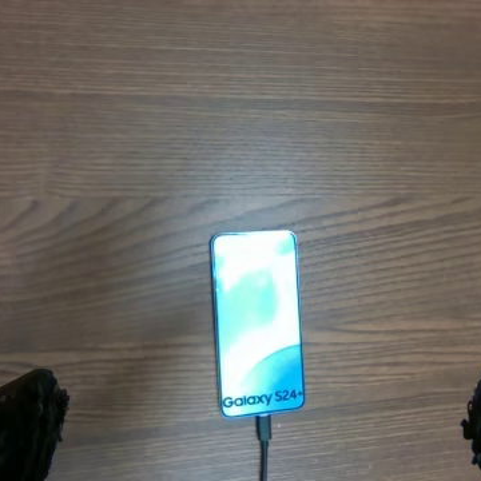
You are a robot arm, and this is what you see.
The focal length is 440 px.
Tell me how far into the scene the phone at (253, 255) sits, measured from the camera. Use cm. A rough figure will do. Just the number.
38

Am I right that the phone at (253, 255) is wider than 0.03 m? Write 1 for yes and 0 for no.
1

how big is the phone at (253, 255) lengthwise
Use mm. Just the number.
157

